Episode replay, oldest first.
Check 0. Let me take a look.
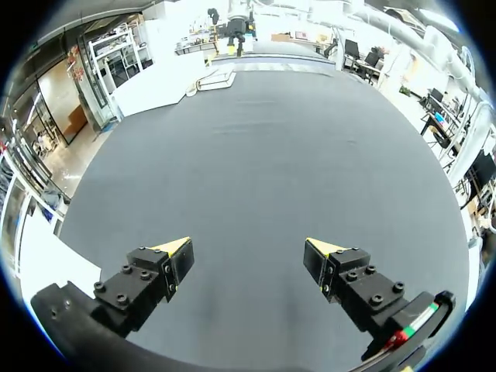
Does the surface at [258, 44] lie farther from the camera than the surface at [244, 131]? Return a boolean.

True

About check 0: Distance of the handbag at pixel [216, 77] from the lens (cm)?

Along the camera's viewing axis, the handbag at pixel [216, 77] is 68 cm out.

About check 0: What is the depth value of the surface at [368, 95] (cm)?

Relative to the camera, the surface at [368, 95] sits at a depth of 55 cm.

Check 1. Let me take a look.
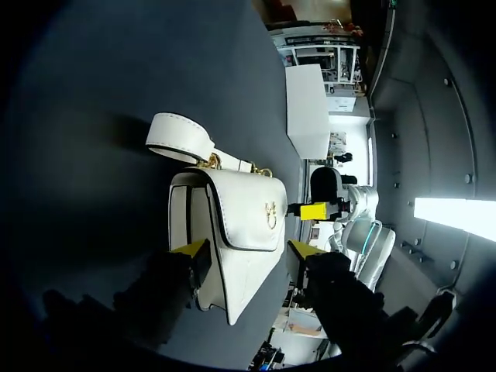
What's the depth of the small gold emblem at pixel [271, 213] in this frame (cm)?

The small gold emblem at pixel [271, 213] sits 20 cm from the camera.

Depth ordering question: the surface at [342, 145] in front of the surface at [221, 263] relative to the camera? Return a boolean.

False

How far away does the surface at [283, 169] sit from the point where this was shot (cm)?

The surface at [283, 169] appears at a camera distance of 49 cm.

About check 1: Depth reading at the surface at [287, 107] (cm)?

Along the camera's viewing axis, the surface at [287, 107] is 54 cm out.

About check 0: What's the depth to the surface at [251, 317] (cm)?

The surface at [251, 317] has a depth from the camera of 16 cm.

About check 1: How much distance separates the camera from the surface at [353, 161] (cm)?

The picture puts the surface at [353, 161] at a depth of 483 cm.

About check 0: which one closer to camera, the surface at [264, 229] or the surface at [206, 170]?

Between the surface at [206, 170] and the surface at [264, 229], the nearer to the camera turns out to be the surface at [264, 229].

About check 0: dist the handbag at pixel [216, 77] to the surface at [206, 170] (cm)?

The distance from the handbag at pixel [216, 77] to the surface at [206, 170] is 62 cm.

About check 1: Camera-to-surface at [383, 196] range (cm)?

The surface at [383, 196] has a depth from the camera of 391 cm.

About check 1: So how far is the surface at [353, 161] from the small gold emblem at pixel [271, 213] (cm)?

The segment joining the surface at [353, 161] and the small gold emblem at pixel [271, 213] has a length of 596 cm.

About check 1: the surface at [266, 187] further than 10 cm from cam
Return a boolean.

True

